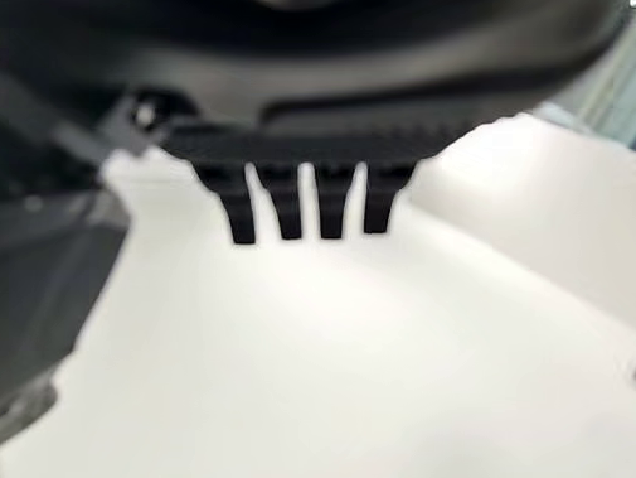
Operator: Could you estimate how much farther the point at 574,372 is from the camera than the point at 384,464?
Robot: 0.367 m
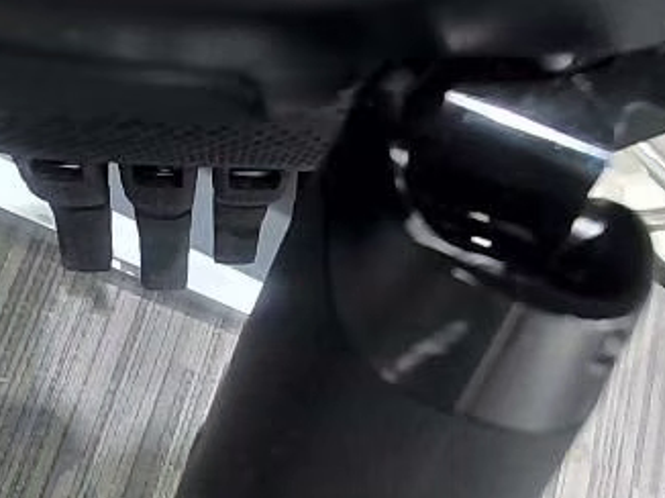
Operator: Could you estimate how much farther the point at 121,341 is from the camera than the point at 268,366?
Robot: 0.514 m
